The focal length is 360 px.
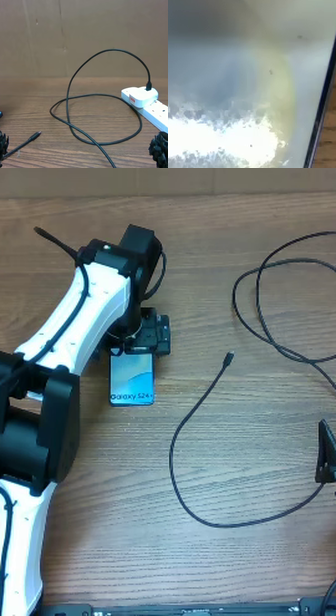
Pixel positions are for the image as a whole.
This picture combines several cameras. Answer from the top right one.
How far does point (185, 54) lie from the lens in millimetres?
93

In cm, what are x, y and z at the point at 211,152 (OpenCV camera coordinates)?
(-1.2, 2.0, 10.9)

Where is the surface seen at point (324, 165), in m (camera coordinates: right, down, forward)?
(0.023, 0.027, 0.131)

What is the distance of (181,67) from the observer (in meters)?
0.094

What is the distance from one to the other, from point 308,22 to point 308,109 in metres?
0.026

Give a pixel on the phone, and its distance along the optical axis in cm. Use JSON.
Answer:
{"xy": [196, 61], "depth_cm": 9.4}

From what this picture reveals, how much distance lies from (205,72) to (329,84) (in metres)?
0.034

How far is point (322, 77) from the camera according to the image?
0.103 m

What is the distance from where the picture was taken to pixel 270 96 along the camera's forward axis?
0.102 meters

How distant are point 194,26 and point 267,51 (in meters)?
0.020

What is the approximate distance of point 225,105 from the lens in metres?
0.102

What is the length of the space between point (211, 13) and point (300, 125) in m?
0.042

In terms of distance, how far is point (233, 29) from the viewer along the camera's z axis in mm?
92

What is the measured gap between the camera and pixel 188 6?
0.285 ft

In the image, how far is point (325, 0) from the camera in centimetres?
9.2
